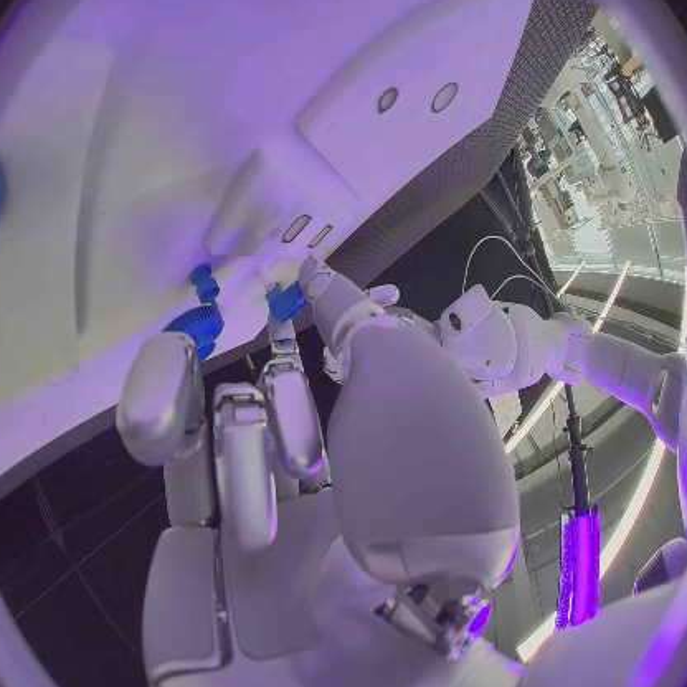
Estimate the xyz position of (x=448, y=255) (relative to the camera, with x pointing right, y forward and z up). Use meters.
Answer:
(0.327, 0.633, 0.223)

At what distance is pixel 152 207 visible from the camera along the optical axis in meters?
0.06

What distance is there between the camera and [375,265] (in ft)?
1.57

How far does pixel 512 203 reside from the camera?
0.51m

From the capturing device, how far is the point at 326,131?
0.09m

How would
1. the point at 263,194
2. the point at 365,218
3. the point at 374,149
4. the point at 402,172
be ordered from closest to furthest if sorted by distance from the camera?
the point at 263,194 < the point at 374,149 < the point at 402,172 < the point at 365,218

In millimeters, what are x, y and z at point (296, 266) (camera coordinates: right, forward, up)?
(-48, 220, 63)

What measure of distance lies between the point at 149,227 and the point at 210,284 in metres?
0.05

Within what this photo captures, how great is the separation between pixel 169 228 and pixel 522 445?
12.553 ft

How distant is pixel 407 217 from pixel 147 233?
329mm

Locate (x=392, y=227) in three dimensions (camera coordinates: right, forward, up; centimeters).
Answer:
(7.3, 31.4, 14.0)

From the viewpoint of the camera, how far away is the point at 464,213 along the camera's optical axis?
23.05 inches

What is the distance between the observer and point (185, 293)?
121 millimetres

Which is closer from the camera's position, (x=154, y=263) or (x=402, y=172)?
(x=154, y=263)

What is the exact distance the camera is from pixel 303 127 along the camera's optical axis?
3.14 inches

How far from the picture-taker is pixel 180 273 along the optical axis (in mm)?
104

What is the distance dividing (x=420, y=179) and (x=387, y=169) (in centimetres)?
9.4

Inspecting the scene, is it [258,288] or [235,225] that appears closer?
[235,225]

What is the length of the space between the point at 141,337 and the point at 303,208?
0.13 metres

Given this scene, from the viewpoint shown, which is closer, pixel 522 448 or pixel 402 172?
pixel 402 172

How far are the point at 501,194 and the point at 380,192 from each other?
2.044 feet

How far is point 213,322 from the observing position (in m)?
0.16

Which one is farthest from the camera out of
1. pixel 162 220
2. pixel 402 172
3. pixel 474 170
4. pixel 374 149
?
pixel 474 170
